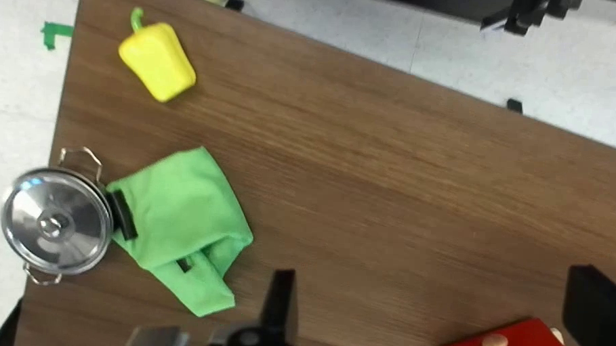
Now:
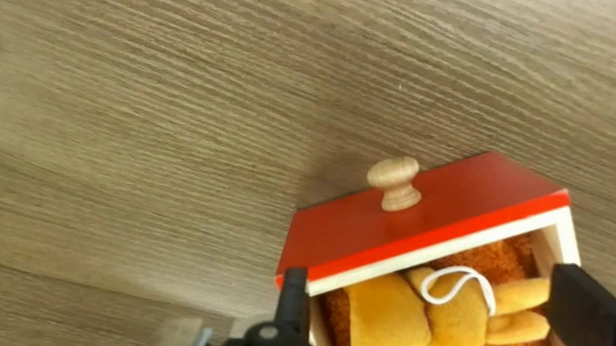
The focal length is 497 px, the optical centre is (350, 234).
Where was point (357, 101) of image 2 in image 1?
[458, 249]
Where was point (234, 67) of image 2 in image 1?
[397, 235]
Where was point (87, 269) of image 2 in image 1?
[308, 338]
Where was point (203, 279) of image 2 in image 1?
[371, 342]
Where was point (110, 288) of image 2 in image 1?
out of view
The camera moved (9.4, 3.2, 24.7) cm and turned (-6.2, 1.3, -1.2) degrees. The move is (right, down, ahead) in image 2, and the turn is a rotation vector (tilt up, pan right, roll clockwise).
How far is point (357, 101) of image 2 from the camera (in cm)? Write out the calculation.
In image 1: (458, 249)
Lens distortion: small
Without the rotation = (458, 249) rotated by (6.2, -1.3, 1.2) degrees = (447, 197)
Parallax in y = 197 - 101 = 96 px
Pixels from centre = 197 - 234 = -37 px
Depth = (focal length * move down - pixels from centre * move ahead) / parallax = (497 * 3.2 - (-37) * 24.7) / 96 = (1590.4 - (-913.9)) / 96 = 2504.3 / 96 = 26.1 cm
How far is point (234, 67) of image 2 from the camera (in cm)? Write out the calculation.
In image 1: (397, 235)
Lens distortion: small
Without the rotation = (397, 235) rotated by (6.2, -1.3, 1.2) degrees = (386, 182)
Parallax in x = 386 - 234 = 152 px
Pixels from centre = 386 - 350 = 36 px
Depth = (focal length * move right - pixels from centre * move ahead) / parallax = (497 * 9.4 - 36 * 24.7) / 152 = (4671.8 - 889.2) / 152 = 3782.6 / 152 = 24.9 cm
